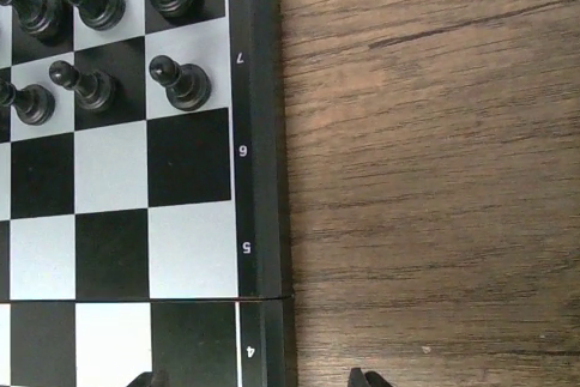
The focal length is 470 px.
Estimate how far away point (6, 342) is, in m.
0.18
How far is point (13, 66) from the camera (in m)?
0.19
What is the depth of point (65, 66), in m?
0.15
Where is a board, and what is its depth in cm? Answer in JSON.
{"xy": [83, 251], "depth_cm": 17.3}
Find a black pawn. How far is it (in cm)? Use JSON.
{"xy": [187, 85], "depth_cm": 15.2}
